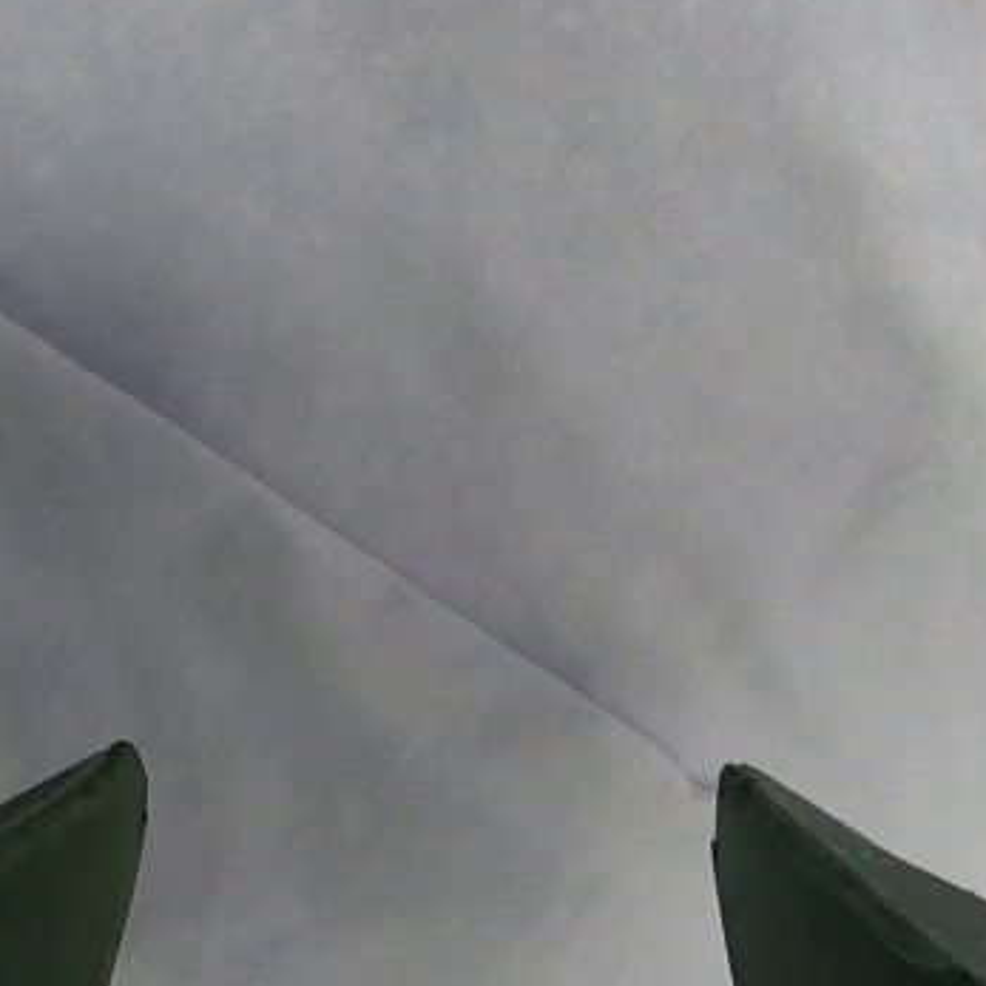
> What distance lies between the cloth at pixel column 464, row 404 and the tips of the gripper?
2.4 inches
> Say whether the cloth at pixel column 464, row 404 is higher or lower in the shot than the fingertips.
higher
